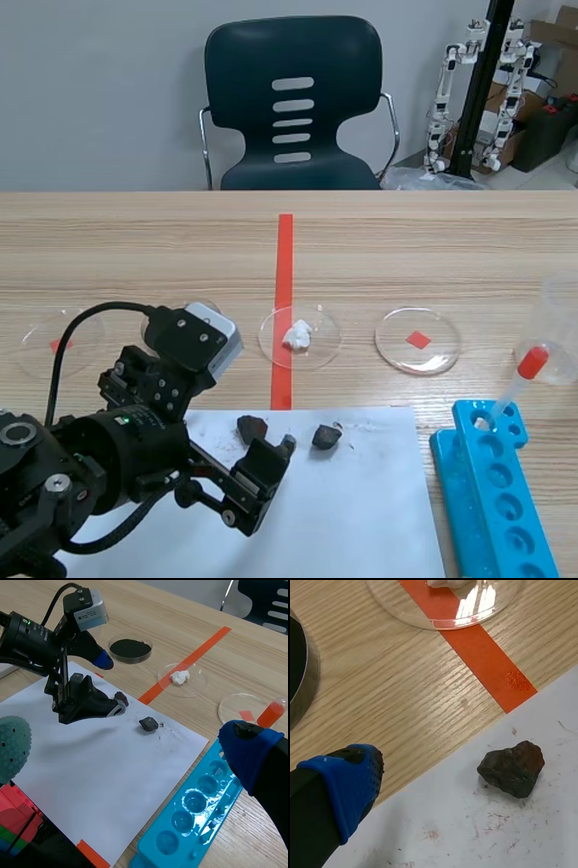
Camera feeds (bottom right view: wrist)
Query: How much is the width of the dark reddish rock near (512, 767)?
Result: 2.4 centimeters
Query: How far away from the viewer does the dark reddish rock near (512, 767) sit?
Result: 13.2 centimeters
